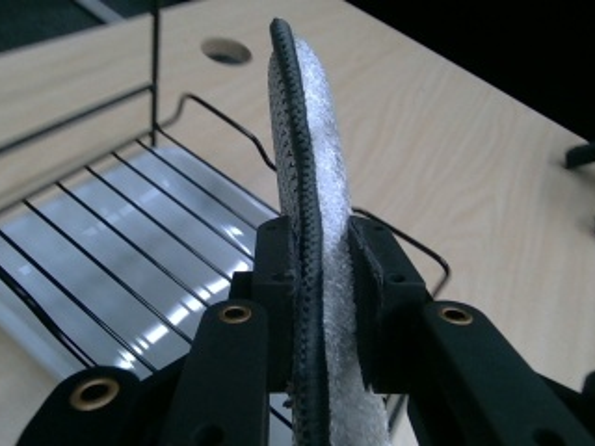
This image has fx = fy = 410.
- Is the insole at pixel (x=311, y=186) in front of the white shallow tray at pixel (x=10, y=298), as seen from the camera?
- Yes
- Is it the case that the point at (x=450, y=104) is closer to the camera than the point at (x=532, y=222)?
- No
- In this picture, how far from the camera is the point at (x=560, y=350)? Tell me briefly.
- From where the picture was taken, the point at (x=560, y=350) is about 276 millimeters away.
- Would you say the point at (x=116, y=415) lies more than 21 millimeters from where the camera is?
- Yes
